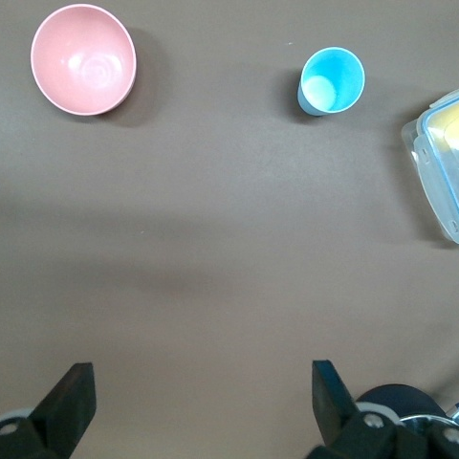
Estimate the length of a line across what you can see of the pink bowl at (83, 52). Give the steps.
Actual span ≈ 13.4 cm
Edge pixels: (31, 59), (136, 59)
Span in the image = 136 − 31 = 105 px
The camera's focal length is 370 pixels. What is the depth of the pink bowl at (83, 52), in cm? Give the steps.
Depth = focal length × actual span ÷ span in the image = 370 × 13.4 ÷ 105 = 47.2 cm
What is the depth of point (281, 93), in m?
0.524
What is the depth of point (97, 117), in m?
0.530
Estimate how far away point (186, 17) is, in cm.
51.0
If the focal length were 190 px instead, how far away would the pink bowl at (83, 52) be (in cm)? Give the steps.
Depth = focal length × actual span ÷ span in the image = 190 × 13.4 ÷ 105 = 24.2 cm
